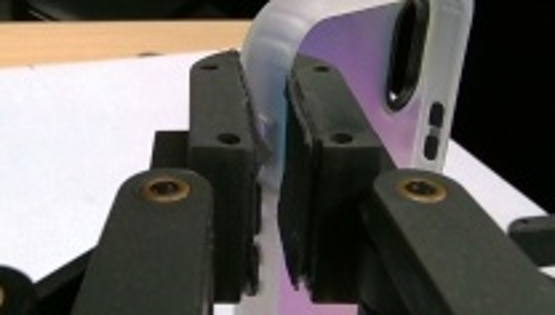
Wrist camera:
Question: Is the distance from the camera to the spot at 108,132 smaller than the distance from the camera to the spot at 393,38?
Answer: nope

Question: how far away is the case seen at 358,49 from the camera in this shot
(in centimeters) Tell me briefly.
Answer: Approximately 16.8 centimeters.

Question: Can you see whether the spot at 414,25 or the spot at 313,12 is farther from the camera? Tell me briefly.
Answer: The spot at 414,25, I'd say.

